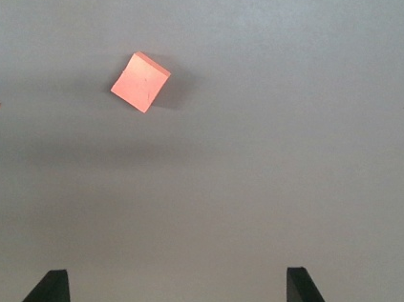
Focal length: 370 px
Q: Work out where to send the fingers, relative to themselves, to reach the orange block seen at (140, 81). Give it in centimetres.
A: 7.4 cm left, 10.0 cm up, 37.6 cm forward
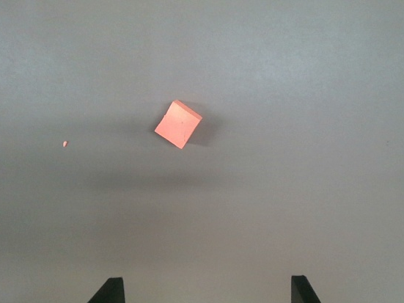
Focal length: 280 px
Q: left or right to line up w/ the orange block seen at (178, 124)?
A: left
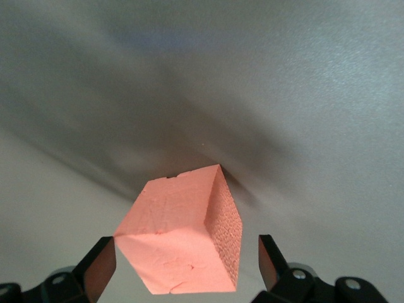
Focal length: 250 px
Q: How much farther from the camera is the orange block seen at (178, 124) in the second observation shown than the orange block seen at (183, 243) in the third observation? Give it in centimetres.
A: 37.3 cm
